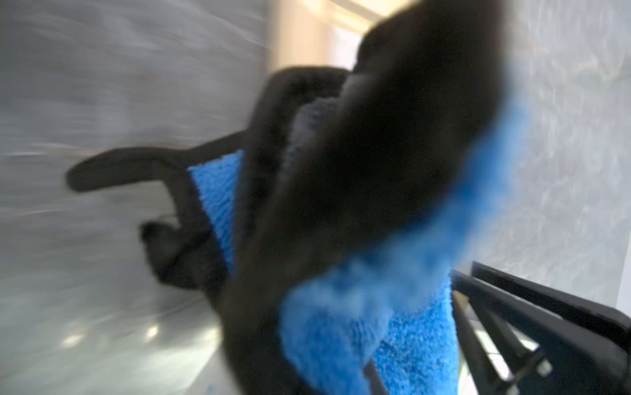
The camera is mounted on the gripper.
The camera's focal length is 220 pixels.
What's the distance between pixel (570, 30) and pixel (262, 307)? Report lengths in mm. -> 400 millimeters
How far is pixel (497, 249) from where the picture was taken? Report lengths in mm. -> 213 millimeters
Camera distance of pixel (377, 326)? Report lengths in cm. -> 6.9 centimeters
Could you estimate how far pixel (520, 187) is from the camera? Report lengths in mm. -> 223 millimeters
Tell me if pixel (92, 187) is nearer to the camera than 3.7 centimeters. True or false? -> false
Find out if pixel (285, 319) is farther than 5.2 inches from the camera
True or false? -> false
